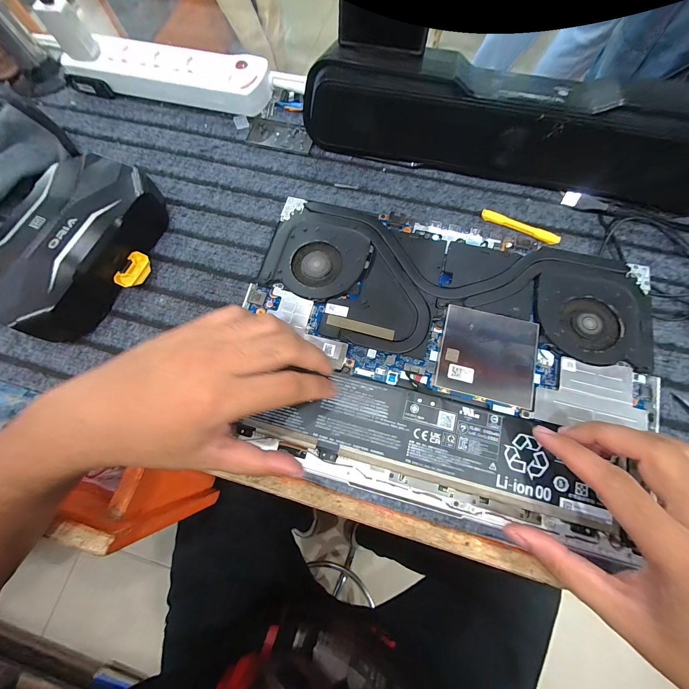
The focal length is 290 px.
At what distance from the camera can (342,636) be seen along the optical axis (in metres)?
0.30

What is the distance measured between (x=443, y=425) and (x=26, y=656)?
4.403 ft

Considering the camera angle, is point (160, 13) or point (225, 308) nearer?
point (225, 308)

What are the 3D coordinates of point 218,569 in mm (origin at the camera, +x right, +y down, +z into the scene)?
(-167, 298, 386)

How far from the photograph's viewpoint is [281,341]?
0.576 ft

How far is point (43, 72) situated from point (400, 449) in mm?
657

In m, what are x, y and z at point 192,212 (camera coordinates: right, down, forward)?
(-0.171, -0.149, 0.328)

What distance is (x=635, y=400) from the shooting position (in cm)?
23.5

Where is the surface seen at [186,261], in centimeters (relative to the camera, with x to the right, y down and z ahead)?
(-16.8, -8.8, 30.9)

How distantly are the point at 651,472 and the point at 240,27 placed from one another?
1.95 m

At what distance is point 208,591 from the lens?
38.1 centimetres

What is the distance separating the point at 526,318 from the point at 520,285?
0.03 metres

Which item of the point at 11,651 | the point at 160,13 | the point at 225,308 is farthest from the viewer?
the point at 160,13

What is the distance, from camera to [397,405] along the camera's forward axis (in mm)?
238

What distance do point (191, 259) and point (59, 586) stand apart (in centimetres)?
123.1

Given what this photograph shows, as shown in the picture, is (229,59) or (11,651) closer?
(229,59)

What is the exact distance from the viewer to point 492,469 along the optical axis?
223 mm

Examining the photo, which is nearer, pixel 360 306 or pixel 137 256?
pixel 360 306

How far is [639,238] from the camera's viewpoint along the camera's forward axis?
30.1 centimetres

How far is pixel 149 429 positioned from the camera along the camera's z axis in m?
0.16

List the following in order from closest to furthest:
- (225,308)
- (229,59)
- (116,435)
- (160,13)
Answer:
1. (116,435)
2. (225,308)
3. (229,59)
4. (160,13)

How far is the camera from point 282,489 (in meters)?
0.25

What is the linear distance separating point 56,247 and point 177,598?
0.48m
